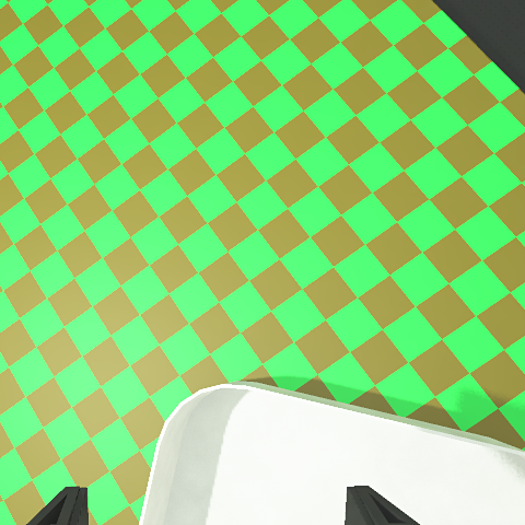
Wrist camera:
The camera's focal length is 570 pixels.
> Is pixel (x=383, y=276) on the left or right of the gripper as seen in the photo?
Right
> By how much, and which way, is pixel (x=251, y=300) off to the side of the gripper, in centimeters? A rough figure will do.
Right: 5 centimeters
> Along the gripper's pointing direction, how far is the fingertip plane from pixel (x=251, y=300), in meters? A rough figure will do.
0.31 meters
